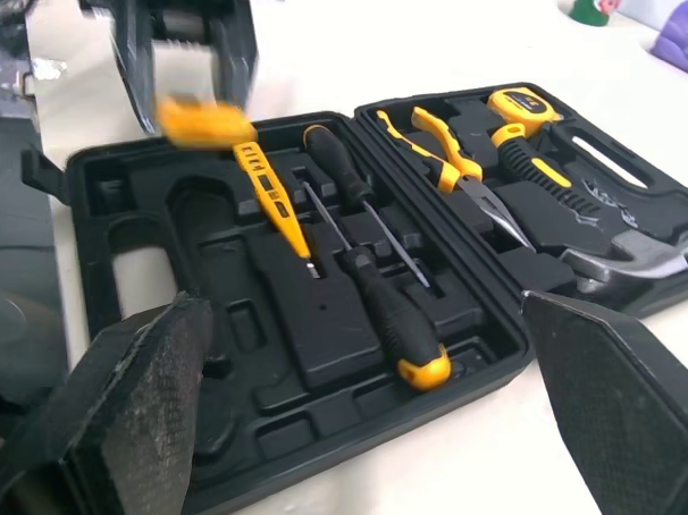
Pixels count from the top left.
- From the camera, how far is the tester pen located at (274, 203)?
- 269 mm
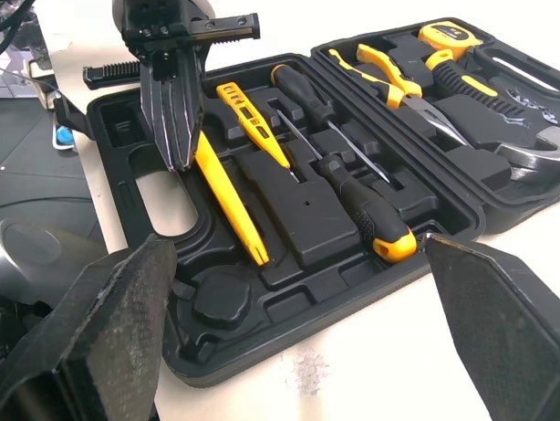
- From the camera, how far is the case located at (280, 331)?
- 165 mm
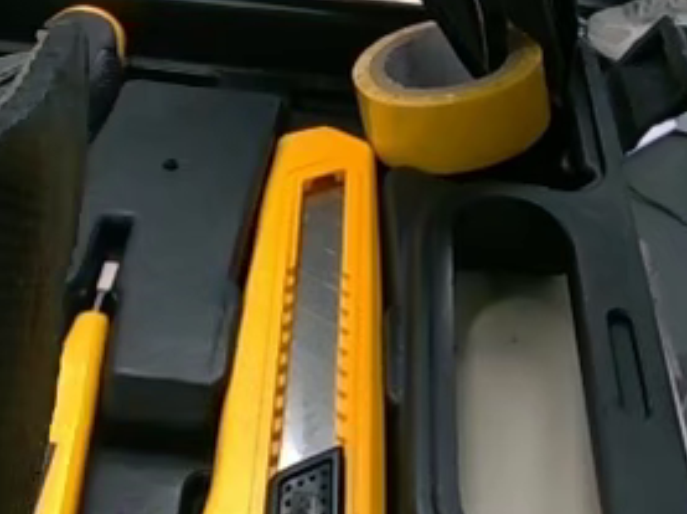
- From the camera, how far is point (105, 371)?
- 187 mm
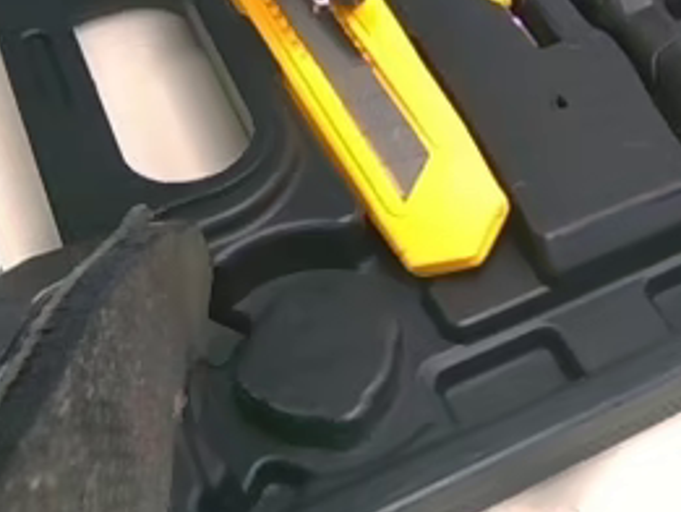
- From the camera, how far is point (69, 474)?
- 70 mm
